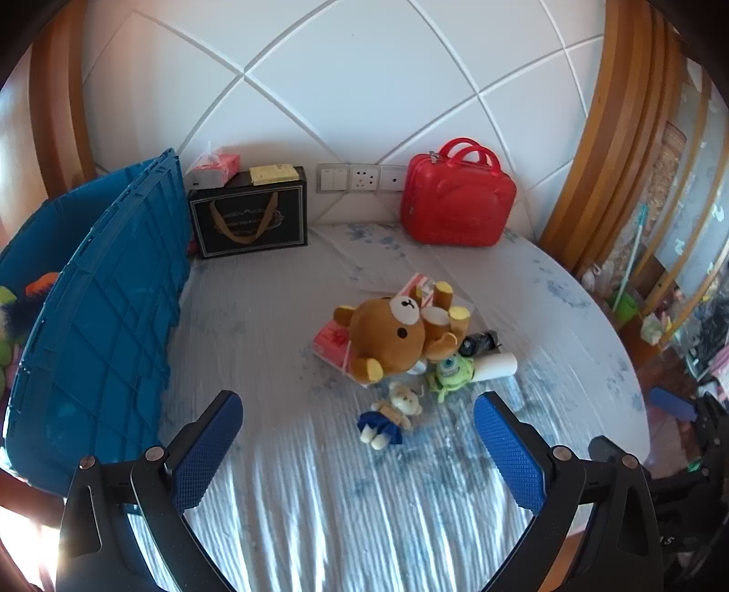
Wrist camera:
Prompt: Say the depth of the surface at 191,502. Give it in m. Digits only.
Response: 0.060

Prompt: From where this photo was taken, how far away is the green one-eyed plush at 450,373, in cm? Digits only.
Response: 43.5

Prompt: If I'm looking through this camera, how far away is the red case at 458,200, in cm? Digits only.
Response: 62.2

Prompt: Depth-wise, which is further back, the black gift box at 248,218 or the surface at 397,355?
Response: black gift box at 248,218

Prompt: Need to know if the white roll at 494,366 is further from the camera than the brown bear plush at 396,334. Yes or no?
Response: Yes.

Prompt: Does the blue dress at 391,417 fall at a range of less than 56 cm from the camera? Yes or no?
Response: Yes.

